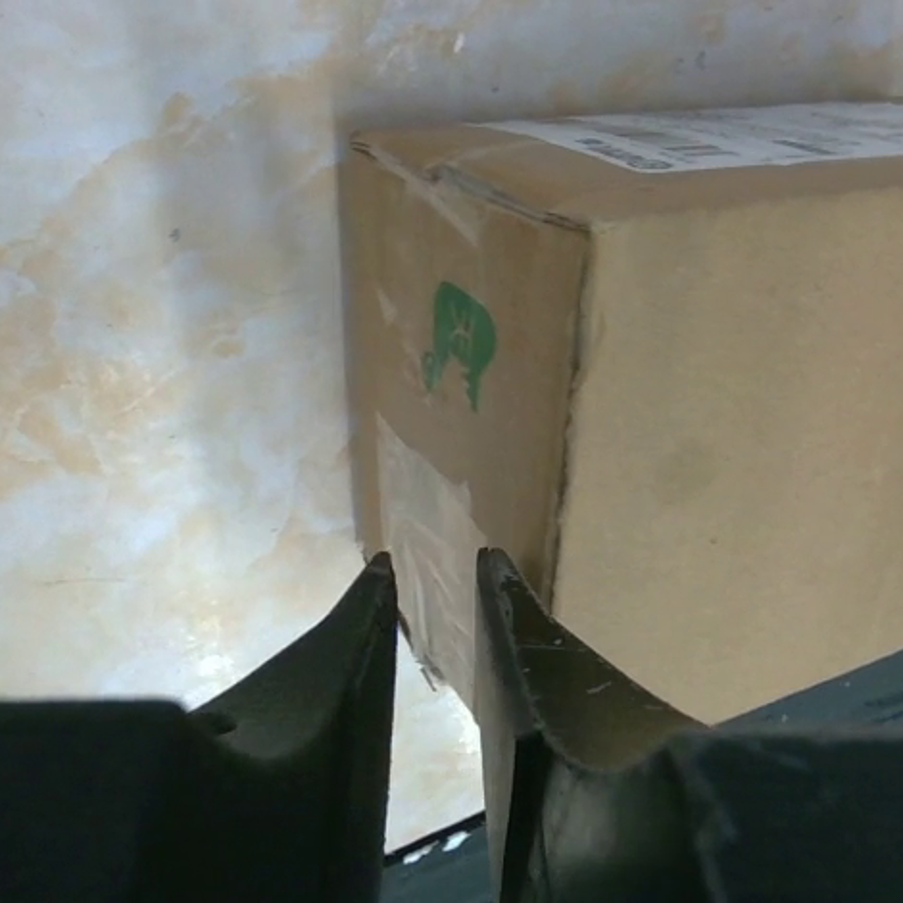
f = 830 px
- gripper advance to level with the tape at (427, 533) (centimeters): 3
